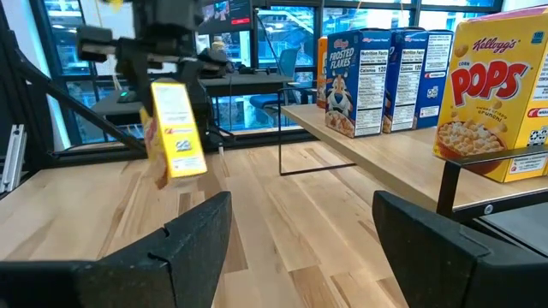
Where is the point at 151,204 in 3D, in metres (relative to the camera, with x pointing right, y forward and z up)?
(-0.224, 0.486, -0.087)

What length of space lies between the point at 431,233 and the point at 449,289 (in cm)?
1.3

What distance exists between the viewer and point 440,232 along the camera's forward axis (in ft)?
0.227

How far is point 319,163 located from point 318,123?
254 millimetres

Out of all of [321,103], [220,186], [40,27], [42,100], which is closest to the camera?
[321,103]

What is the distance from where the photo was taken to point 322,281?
0.317m

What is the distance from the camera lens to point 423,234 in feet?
0.243

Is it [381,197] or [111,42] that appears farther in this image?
[111,42]

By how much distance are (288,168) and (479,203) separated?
1.492 feet

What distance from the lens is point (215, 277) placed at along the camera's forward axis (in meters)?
0.088

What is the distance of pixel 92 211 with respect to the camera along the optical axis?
1.523 feet

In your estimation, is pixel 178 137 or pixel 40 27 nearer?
pixel 178 137

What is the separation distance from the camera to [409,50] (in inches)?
12.53

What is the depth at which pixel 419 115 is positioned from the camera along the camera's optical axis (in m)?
0.359

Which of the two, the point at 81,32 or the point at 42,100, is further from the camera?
the point at 42,100

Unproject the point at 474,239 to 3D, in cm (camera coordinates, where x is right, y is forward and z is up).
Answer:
(4.7, 6.6, -2.0)

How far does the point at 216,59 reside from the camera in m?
0.390

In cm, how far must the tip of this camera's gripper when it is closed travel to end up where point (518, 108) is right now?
19.0

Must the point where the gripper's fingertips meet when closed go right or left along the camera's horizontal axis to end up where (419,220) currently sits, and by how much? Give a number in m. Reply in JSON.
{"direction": "right", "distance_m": 0.028}

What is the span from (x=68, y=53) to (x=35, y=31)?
0.307 metres

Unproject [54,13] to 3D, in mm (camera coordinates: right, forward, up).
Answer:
(-2290, 2795, 1438)

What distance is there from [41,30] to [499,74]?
3.873 metres

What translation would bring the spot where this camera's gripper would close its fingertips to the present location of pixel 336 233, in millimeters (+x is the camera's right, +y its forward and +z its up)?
(72, 293, -96)

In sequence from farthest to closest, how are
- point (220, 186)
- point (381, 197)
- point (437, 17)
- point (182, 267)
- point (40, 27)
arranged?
point (437, 17) → point (40, 27) → point (220, 186) → point (381, 197) → point (182, 267)

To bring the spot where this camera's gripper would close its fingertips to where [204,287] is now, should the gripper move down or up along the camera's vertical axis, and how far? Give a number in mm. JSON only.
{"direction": "down", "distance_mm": 20}

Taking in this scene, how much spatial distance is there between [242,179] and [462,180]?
42.2cm

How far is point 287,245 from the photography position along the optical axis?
37.7cm
